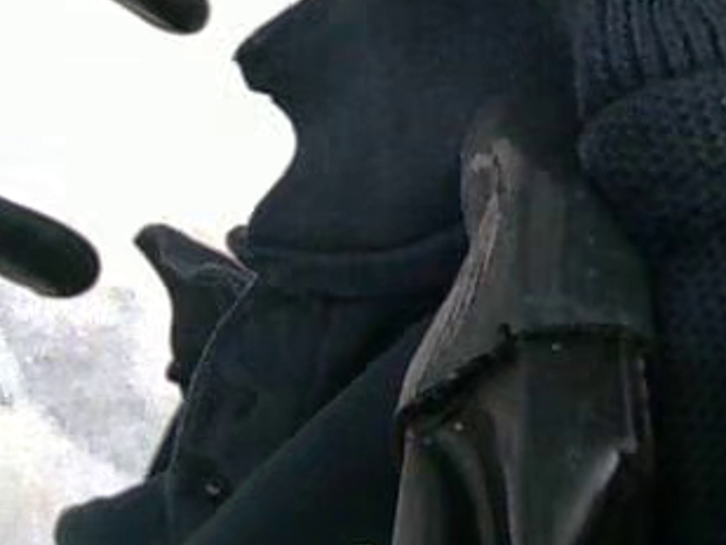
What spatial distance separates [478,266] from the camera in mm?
65

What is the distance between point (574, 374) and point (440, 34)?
0.07 m

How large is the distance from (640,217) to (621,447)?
0.056ft

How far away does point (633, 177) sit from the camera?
0.06m

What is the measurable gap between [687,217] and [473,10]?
58 millimetres

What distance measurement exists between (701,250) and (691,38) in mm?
15

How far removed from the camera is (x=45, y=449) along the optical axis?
88.2 centimetres

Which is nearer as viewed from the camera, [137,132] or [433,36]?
[433,36]

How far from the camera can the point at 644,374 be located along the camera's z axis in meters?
0.06

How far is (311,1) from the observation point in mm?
145

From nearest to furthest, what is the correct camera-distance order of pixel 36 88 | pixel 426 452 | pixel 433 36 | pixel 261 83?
1. pixel 426 452
2. pixel 433 36
3. pixel 261 83
4. pixel 36 88

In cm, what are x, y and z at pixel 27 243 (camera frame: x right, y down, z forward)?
(-7.3, -0.7, 22.7)

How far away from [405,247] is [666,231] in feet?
0.27

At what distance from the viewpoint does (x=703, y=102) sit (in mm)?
60

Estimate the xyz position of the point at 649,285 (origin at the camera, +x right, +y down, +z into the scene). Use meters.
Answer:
(0.020, 0.001, 0.064)

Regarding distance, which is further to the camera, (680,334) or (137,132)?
(137,132)

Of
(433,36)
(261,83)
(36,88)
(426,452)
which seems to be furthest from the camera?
(36,88)

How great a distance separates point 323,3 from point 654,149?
0.09m

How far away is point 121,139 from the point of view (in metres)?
1.00

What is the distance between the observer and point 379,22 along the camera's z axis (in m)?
0.13

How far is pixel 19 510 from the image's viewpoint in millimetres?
862

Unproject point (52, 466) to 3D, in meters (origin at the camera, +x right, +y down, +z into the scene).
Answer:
(-0.255, 0.160, 0.879)

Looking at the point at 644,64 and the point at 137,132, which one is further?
the point at 137,132
